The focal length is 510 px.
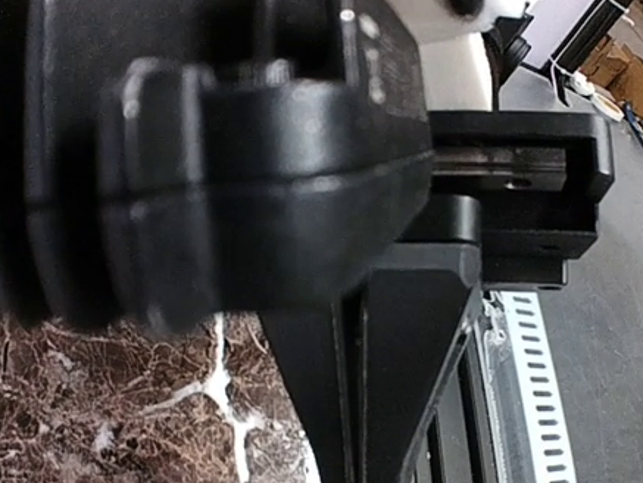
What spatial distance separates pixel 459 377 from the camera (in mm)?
309

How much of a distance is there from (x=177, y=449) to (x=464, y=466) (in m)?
0.165

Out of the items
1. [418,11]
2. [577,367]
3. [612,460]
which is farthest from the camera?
[577,367]

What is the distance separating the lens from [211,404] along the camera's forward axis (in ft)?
0.810

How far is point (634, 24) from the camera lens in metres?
3.634

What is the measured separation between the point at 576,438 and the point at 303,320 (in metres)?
0.301

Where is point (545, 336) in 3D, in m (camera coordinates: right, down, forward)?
(0.168, 0.070, 0.350)

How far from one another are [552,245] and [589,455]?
27.5 centimetres

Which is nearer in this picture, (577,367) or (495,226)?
(495,226)

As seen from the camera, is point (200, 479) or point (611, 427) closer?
point (200, 479)

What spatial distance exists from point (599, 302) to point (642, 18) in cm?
504.6

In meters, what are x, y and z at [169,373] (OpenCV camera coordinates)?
(-0.080, 0.067, 0.249)

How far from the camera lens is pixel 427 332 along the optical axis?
0.090 meters

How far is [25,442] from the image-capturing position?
202mm

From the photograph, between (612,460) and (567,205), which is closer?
(567,205)

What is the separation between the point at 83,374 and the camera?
232 millimetres

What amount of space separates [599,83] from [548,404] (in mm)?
3088

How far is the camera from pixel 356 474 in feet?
0.329

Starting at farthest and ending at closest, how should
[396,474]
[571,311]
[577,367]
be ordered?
[571,311]
[577,367]
[396,474]

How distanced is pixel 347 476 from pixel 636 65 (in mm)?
3356

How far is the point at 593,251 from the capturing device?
0.437m

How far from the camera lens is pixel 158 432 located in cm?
22.9

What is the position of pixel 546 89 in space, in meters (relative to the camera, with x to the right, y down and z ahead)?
(0.298, -0.209, 0.612)
